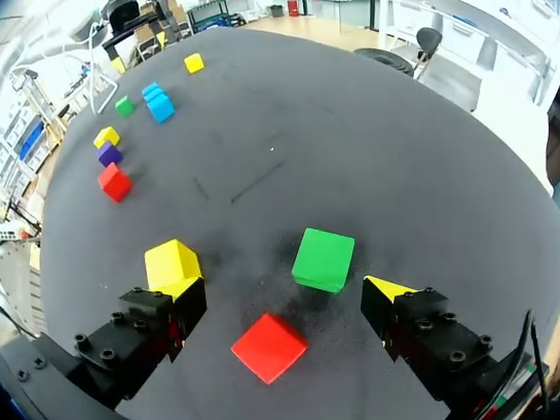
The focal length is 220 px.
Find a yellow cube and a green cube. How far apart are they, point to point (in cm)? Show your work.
Yellow cube: at (173, 263), depth: about 12.2 cm
Green cube: at (325, 258), depth: about 11.5 cm
Gap across the image: about 9.5 cm
Depth gap = 12.2 - 11.5 = 0.7 cm
Distance = sqrt(gap across the image^2 + depth gap^2) = sqrt(9.5^2 + 0.7^2) = 9.5 cm
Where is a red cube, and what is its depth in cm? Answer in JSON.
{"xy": [269, 348], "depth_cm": 9.3}
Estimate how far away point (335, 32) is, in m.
2.383
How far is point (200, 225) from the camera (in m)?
0.167
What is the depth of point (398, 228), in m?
0.149
